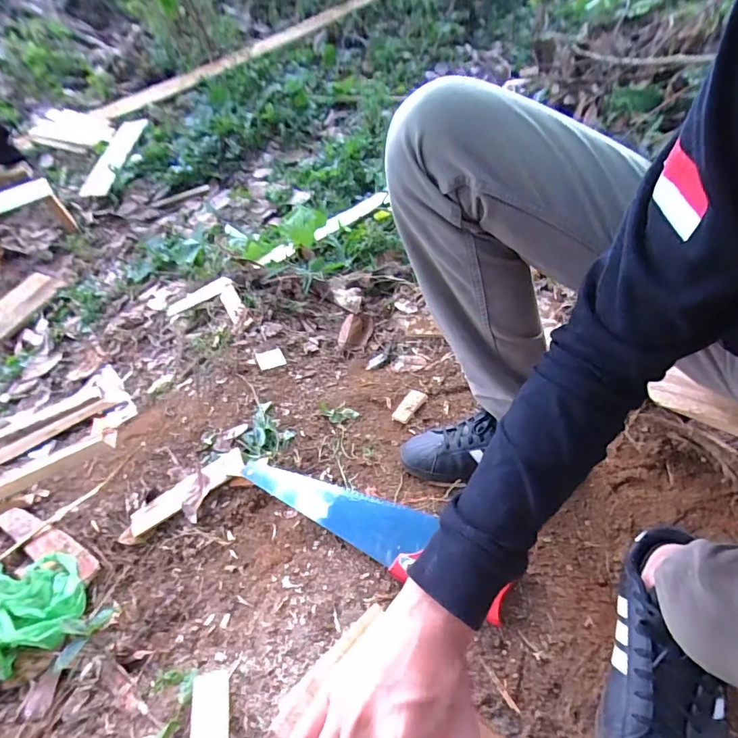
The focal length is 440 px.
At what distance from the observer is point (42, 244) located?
1.751 metres

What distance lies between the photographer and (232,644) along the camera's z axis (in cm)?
53.6

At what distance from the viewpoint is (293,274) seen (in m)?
1.162

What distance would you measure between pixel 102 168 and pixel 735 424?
2.386 m

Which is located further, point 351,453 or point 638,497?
point 351,453

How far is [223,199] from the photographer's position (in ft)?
6.054

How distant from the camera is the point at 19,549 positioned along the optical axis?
2.495ft

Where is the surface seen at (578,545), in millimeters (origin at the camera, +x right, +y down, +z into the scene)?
(270, 228, 565)

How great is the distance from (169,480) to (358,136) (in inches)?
72.35

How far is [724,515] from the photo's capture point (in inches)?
22.61

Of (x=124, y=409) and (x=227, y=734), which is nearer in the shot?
(x=227, y=734)

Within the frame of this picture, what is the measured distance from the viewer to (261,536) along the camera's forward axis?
669 mm

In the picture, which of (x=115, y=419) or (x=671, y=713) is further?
(x=115, y=419)

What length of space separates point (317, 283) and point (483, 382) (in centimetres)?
68.5

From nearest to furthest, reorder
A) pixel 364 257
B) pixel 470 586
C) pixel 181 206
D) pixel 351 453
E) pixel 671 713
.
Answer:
pixel 470 586, pixel 671 713, pixel 351 453, pixel 364 257, pixel 181 206

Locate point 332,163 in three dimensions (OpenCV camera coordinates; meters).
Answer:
(-0.154, -0.860, 1.836)

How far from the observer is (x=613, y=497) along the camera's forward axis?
615 mm

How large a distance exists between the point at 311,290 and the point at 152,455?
546mm

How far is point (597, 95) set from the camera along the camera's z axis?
1224 mm

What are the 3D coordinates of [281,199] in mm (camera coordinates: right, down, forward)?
(-355, -690, 1779)

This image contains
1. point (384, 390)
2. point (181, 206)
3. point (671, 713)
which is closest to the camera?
point (671, 713)

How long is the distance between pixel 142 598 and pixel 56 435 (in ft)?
2.022

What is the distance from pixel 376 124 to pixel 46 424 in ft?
6.114
